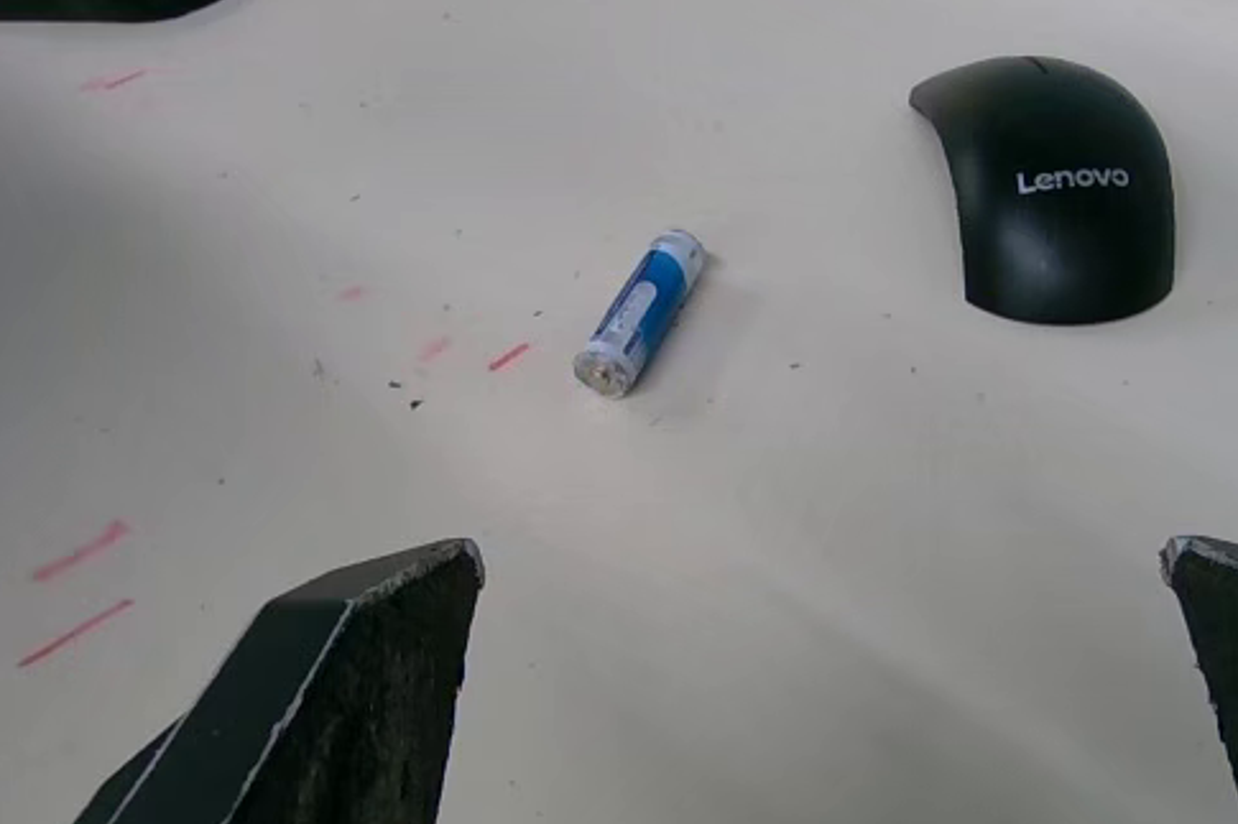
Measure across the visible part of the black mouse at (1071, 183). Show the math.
Real span ~ 5.2 cm
Edge pixels: (957, 216), (1168, 156)
Span in pixels = sqrt((1168 - 957)**2 + (216 - 156)**2) = 219 px
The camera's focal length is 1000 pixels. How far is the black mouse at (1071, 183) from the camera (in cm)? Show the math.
Depth = focal length * real span / span in pixels = 1000 * 5.2 / 219 = 23.7 cm
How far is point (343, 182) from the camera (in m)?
0.290
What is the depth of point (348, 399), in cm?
23.1
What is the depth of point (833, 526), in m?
0.195
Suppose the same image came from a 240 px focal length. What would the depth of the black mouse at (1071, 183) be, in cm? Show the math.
Depth = focal length * real span / span in pixels = 240 * 5.2 / 219 = 5.7 cm
